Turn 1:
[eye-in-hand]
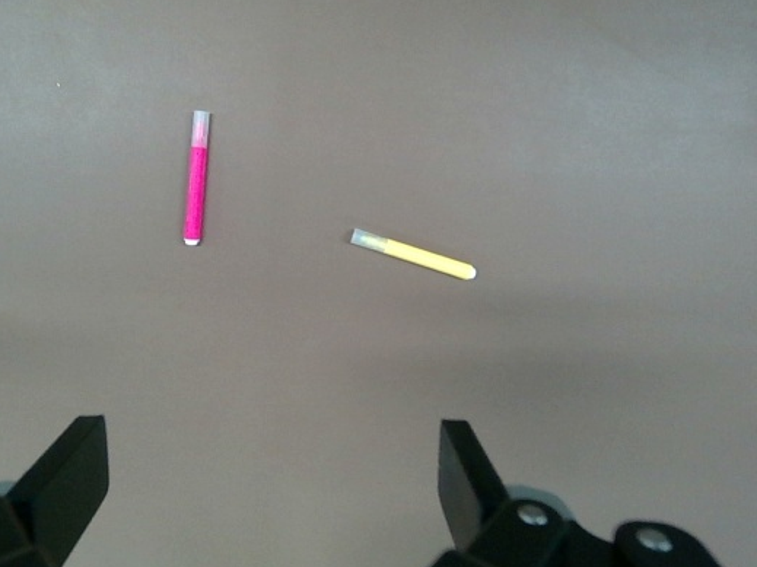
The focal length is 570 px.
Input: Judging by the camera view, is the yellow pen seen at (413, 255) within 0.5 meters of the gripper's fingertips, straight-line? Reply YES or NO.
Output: YES
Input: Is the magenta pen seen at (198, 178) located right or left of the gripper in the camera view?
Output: left
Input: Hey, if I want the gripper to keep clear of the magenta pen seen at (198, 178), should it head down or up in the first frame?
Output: down
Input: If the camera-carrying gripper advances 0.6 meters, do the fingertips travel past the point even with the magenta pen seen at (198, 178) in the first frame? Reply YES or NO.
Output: YES
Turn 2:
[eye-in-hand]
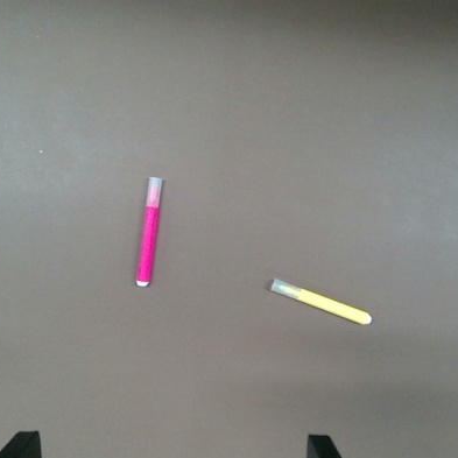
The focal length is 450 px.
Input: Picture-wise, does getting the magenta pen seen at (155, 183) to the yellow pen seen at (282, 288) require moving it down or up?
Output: down
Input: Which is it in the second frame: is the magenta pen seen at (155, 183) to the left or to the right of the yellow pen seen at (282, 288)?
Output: left
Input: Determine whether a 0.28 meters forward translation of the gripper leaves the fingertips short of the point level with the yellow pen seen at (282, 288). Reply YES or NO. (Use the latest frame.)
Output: YES
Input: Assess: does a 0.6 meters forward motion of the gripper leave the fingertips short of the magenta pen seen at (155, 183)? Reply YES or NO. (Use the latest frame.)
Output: NO
